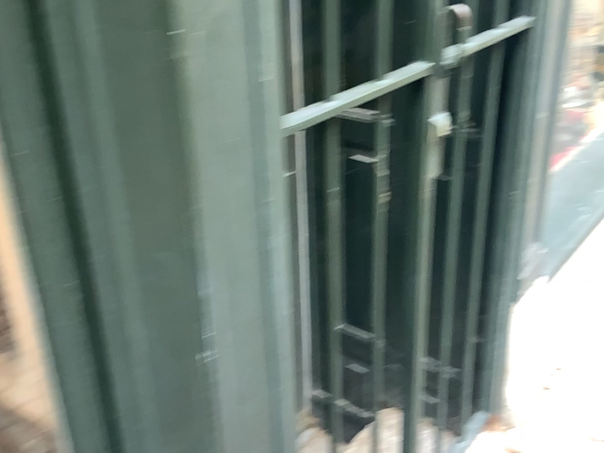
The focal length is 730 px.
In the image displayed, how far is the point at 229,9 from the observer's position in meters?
0.78

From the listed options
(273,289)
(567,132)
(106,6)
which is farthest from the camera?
(567,132)

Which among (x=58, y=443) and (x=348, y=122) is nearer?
(x=58, y=443)

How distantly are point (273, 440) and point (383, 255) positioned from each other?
404 millimetres

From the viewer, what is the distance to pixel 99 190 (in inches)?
32.3

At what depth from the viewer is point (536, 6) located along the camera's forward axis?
4.86ft

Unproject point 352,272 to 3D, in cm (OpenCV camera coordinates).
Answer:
(9, 8, 124)

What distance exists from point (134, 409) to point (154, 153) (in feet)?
1.22

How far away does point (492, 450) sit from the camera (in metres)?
1.90

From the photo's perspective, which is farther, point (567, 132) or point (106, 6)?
point (567, 132)

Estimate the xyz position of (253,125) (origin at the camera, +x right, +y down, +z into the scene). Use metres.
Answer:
(-0.06, -0.12, 0.84)

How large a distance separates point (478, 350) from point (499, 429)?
0.23 meters

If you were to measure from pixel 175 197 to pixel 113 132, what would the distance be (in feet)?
0.31

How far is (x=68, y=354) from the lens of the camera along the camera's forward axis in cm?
91

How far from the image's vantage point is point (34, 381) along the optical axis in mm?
1004

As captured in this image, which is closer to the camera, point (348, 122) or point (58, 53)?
point (58, 53)

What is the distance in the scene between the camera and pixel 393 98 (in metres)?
1.15

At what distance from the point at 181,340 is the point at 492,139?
0.98 meters

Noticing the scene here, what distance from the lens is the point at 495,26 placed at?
4.82ft

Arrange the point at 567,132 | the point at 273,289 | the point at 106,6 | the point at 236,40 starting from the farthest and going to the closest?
1. the point at 567,132
2. the point at 273,289
3. the point at 236,40
4. the point at 106,6

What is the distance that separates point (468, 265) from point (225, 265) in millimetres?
1052

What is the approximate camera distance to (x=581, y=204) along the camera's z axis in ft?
7.54

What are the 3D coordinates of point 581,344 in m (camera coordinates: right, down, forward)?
(0.88, 0.37, 2.28)
